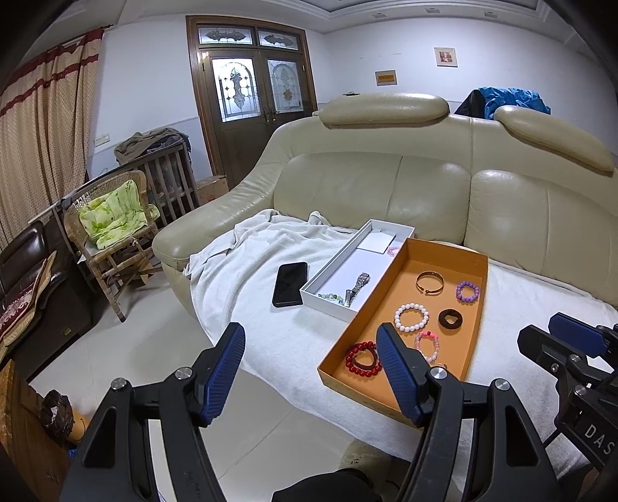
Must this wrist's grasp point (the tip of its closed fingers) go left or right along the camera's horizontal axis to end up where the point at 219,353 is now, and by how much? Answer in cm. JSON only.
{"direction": "left", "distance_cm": 3.7}

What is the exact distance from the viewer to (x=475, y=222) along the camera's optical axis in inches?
21.01

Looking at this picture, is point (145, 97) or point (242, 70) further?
point (242, 70)

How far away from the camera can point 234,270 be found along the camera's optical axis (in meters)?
0.60

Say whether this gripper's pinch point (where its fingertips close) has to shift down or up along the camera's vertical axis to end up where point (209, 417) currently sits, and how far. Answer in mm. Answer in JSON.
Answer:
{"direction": "down", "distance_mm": 17}

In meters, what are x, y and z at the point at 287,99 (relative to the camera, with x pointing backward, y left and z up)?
(-3.133, 0.338, 2.659)

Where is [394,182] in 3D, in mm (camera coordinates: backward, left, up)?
(-661, -262, 251)

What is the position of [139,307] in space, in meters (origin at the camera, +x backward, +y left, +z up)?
(-1.203, 1.070, -0.270)

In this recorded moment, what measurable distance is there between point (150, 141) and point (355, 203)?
1.91m

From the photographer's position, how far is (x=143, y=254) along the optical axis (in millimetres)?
1188

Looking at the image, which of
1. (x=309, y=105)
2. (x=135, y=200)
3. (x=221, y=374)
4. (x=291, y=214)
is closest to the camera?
(x=221, y=374)

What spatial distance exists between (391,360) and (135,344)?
132.9 cm

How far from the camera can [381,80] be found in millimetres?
3061

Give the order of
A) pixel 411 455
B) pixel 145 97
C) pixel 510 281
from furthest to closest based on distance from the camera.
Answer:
pixel 145 97
pixel 510 281
pixel 411 455

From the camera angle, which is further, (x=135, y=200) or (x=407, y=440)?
(x=135, y=200)

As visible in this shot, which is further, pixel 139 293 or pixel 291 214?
pixel 139 293

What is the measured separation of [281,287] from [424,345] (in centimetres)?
32.7

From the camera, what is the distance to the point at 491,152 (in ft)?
1.73

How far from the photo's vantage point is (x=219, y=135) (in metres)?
2.49

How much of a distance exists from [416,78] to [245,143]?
2.89 m

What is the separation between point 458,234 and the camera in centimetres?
57.3

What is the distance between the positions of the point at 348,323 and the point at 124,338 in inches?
49.90

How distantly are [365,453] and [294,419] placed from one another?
26.2 centimetres

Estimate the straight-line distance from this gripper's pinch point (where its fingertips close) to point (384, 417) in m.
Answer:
0.27

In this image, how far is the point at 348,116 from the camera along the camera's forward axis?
30.75 inches

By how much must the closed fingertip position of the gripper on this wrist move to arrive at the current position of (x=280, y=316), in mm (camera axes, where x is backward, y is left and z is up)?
(-347, 59, -70)

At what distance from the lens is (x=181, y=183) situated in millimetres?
1736
